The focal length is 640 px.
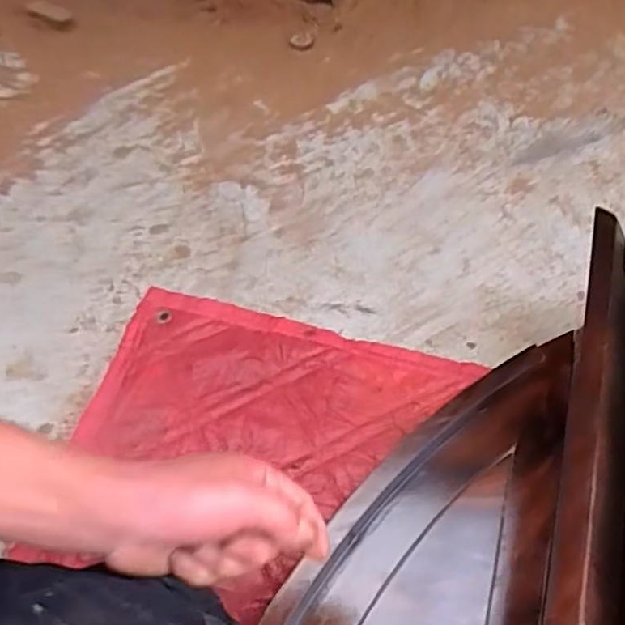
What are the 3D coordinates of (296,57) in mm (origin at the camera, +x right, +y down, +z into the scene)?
(-15, -396, 1099)

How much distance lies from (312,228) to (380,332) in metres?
0.188

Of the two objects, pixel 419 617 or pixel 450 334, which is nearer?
pixel 419 617

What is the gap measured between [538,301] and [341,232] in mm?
273

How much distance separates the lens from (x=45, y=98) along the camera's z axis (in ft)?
3.540

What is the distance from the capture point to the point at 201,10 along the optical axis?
113.9cm

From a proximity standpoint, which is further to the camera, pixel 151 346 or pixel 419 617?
pixel 151 346

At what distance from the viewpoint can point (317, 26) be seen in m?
1.120

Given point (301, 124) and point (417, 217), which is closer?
point (417, 217)

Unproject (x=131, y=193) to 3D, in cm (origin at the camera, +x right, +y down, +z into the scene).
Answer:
(-23.4, -15.3, 94.4)

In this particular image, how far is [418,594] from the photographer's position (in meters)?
0.570

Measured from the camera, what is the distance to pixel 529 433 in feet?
2.122

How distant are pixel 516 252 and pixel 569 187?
5.62 inches

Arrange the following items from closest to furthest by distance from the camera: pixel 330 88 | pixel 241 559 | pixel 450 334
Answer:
pixel 241 559 < pixel 450 334 < pixel 330 88

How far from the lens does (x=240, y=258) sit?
0.864m

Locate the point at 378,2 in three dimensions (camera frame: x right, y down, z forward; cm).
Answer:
(11.8, -49.9, 112.9)

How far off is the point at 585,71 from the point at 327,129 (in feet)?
1.396

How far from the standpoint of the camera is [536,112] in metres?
0.974

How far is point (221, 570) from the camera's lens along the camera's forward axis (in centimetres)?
38.1

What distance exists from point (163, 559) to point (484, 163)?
73.6 cm

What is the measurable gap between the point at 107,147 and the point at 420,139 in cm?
44.6

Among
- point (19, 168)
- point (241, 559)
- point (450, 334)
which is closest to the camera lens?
point (241, 559)

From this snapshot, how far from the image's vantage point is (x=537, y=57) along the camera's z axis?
1058 mm
